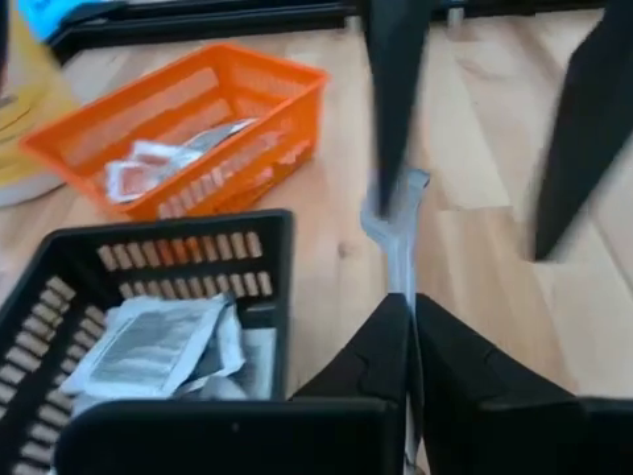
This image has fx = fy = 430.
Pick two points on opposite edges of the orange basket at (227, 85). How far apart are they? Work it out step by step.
Actual span ≈ 15.0 cm
Edge pixels: (88, 196), (326, 77)
Span in pixels = √((326 − 88)² + (196 − 77)²) = 266 px
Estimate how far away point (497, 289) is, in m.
0.224
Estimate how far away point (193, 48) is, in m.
0.466
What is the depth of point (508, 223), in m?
0.255
